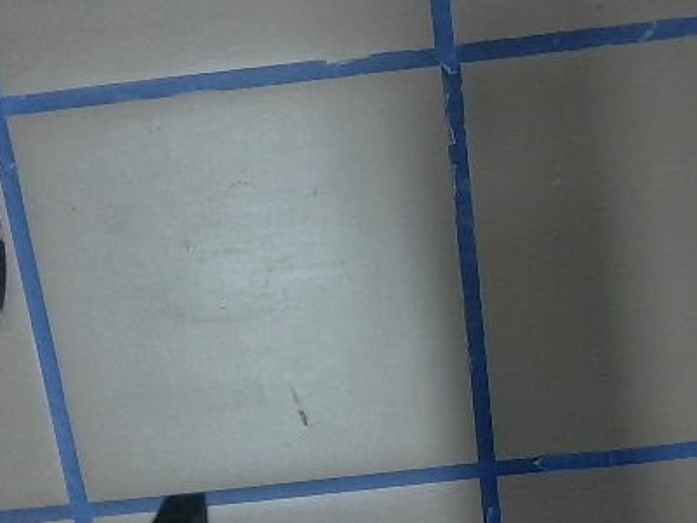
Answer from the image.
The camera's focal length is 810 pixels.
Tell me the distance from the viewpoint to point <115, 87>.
0.423 m.

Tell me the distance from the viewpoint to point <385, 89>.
0.417 m.

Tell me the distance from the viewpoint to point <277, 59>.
0.415 m.

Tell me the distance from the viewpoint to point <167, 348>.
0.462 m.

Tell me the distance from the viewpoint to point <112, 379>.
0.469 m.

